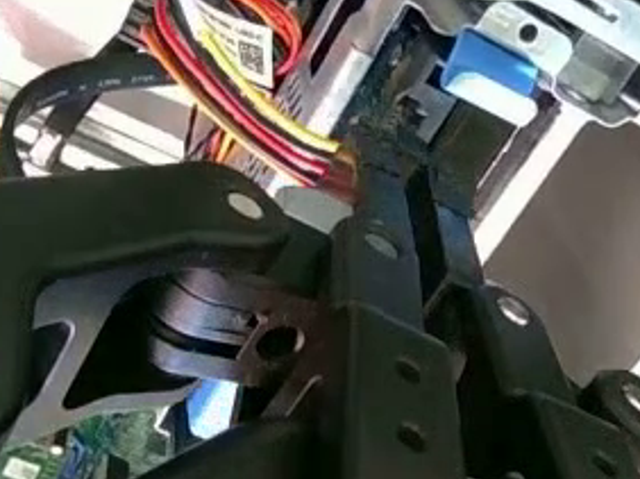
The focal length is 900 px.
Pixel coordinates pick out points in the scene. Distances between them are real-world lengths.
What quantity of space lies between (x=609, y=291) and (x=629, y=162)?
3.8 centimetres

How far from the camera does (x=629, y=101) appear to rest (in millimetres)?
163

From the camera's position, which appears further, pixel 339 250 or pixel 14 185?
pixel 339 250

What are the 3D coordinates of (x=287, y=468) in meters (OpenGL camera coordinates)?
(-0.003, -0.021, -0.082)

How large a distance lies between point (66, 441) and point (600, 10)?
0.293 m

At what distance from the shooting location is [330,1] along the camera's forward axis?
20.9cm

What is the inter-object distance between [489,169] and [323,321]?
78 millimetres

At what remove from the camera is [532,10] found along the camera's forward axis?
150 millimetres

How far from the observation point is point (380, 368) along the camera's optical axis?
8.9 centimetres

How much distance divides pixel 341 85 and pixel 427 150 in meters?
0.020

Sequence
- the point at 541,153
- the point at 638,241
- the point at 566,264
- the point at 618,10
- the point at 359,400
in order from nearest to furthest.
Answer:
the point at 359,400, the point at 618,10, the point at 541,153, the point at 638,241, the point at 566,264

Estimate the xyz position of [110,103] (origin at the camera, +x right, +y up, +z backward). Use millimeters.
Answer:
(-73, 48, -316)

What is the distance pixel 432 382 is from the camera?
0.301ft

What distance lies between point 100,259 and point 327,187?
6.7 cm

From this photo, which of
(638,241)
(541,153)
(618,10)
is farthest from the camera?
(638,241)

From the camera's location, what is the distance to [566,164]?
0.278 metres

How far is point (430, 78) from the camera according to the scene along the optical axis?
0.161m

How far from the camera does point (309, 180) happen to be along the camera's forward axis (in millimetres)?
154

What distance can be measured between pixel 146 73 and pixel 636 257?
12.7cm

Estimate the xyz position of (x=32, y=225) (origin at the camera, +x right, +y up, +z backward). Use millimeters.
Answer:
(-29, 1, -90)

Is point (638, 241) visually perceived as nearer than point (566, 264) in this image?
Yes

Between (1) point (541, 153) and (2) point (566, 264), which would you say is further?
(2) point (566, 264)

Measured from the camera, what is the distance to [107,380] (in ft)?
0.362
